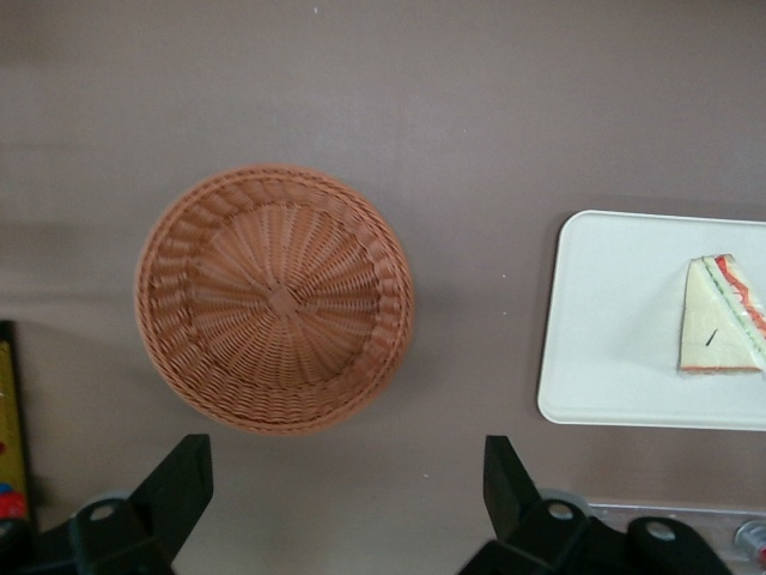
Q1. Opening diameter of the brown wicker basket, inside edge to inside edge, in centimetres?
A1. 27 centimeters.

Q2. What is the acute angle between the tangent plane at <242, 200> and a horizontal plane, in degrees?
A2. 52°.

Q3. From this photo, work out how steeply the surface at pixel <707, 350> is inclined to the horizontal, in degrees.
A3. 86°.

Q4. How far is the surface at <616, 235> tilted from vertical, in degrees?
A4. 89°.

